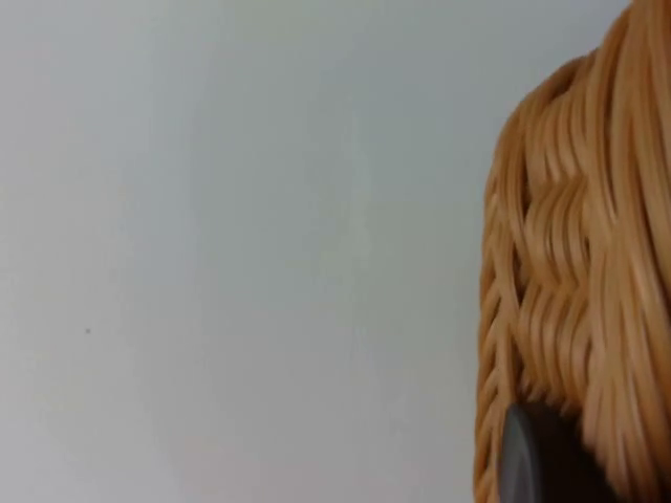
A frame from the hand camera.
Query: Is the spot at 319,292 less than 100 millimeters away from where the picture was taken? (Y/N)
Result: N
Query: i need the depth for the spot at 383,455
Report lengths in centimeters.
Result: About 21.5 centimeters
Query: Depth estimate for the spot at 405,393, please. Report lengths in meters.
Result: About 0.213 meters
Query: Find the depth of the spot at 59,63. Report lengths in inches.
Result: About 7.0 inches
